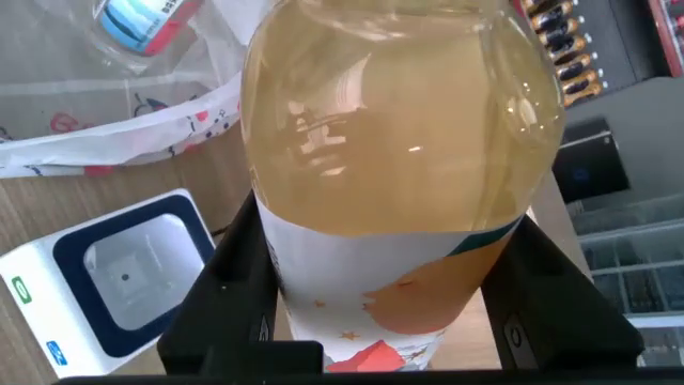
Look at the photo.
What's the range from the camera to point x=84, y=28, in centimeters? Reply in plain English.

The distance from the camera to point x=84, y=28 is 31.2 centimeters.

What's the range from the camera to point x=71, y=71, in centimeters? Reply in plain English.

The distance from the camera to point x=71, y=71 is 30.5 centimeters.

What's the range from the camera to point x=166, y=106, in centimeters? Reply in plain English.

The distance from the camera to point x=166, y=106 is 36.3 centimeters.

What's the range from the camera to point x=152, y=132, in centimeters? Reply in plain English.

The distance from the camera to point x=152, y=132 is 27.3 centimeters.

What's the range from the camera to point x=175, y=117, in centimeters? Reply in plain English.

The distance from the camera to point x=175, y=117 is 28.0 centimeters.

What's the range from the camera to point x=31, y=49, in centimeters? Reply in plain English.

The distance from the camera to point x=31, y=49 is 28.6 centimeters.

